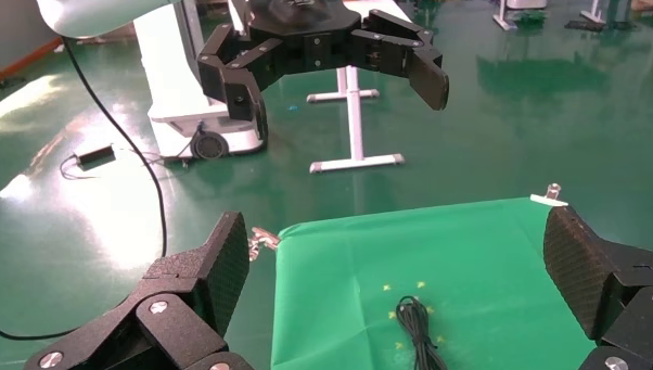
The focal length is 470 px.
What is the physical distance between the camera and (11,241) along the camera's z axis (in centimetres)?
191.7

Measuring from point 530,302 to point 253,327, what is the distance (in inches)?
36.76

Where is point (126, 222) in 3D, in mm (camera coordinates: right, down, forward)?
(-805, 155, 1979)

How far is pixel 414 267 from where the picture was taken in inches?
31.13

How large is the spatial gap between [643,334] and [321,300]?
0.68 m

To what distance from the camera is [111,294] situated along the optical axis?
5.334ft

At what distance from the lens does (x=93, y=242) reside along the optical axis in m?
1.88

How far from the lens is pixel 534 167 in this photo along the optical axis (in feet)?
6.62

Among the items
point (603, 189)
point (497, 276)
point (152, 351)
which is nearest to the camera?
point (152, 351)

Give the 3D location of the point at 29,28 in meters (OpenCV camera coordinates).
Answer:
(-2.350, -1.242, 3.979)

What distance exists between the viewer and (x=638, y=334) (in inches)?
3.25

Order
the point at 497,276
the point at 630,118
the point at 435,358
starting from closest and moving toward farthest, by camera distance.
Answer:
the point at 435,358
the point at 497,276
the point at 630,118

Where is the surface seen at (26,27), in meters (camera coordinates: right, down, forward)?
(-2.352, -1.238, 3.940)

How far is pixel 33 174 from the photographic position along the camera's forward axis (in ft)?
7.75

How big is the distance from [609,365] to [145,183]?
2318 millimetres

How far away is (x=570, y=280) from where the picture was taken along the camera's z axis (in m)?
0.13

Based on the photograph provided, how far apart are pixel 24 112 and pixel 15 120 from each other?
0.464 ft

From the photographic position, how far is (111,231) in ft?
6.33

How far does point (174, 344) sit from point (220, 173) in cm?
213.2

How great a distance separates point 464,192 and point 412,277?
1212 millimetres

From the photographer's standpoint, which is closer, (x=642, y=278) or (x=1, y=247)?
(x=642, y=278)

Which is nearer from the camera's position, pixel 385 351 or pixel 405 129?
pixel 385 351

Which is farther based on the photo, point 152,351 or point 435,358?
point 435,358
